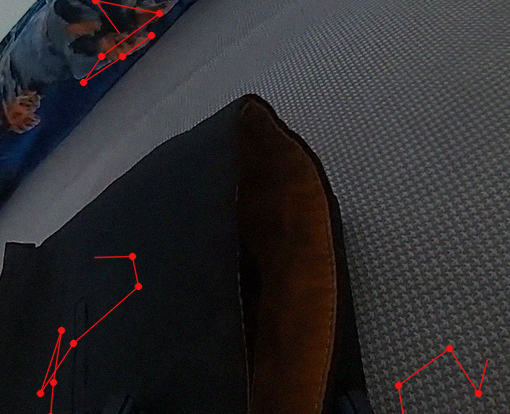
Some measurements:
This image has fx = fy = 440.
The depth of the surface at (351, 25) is 9.3 inches.
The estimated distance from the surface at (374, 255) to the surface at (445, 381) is 2.0 inches.
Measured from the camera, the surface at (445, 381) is 4.2 inches away.
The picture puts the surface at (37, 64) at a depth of 19.2 inches.
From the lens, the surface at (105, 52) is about 19.0 inches away.
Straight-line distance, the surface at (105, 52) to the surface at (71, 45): 1.7 inches.
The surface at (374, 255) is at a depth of 5.7 inches.
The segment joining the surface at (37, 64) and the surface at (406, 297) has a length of 20.7 inches.
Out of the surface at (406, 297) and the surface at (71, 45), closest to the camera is the surface at (406, 297).
